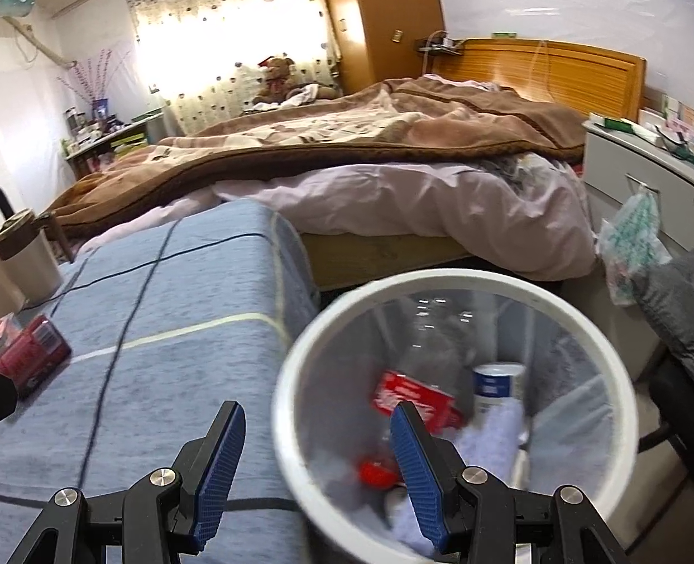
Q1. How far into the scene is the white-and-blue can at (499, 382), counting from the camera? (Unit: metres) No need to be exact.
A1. 0.26 meters

